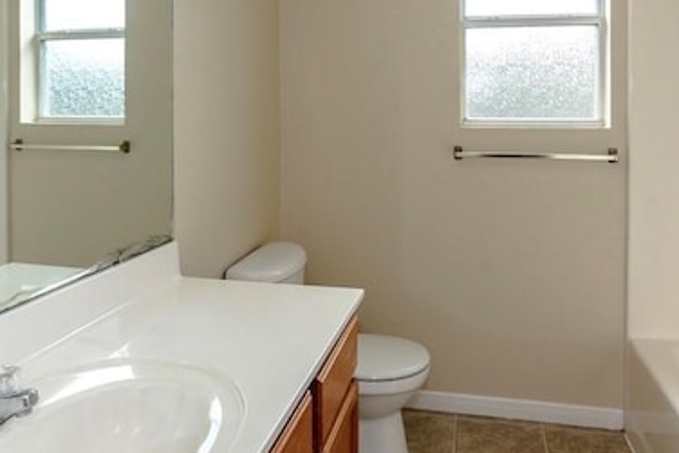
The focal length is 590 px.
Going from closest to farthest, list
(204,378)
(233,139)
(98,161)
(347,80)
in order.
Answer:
1. (204,378)
2. (98,161)
3. (233,139)
4. (347,80)

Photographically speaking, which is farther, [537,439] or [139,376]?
[537,439]

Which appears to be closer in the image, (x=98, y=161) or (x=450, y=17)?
(x=98, y=161)

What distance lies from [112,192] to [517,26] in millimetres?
1856

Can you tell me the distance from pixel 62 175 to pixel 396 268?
5.28ft

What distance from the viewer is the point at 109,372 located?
45.3 inches

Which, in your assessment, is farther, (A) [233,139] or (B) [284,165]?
(B) [284,165]

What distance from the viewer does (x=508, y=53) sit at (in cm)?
253

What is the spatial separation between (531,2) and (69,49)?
1943 mm

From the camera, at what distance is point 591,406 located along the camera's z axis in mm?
2544

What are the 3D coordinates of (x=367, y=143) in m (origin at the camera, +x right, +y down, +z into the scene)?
(0.13, -0.37, 2.61)

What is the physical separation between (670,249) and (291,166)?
1653 mm

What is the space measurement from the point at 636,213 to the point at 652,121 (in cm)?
38

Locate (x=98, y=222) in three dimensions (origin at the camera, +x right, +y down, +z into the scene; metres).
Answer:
(-0.59, -0.01, 1.46)

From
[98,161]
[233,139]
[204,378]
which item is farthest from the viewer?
[233,139]

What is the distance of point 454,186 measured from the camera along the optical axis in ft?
8.37

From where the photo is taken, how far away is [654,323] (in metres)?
2.43

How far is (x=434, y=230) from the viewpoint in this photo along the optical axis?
2.60 metres

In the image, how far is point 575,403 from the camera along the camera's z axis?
256 centimetres

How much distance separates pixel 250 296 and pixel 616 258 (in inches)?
64.6

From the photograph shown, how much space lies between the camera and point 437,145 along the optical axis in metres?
2.54

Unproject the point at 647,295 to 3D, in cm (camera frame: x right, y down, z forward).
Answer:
(127, 28, 242)

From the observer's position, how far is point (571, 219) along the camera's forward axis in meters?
2.46
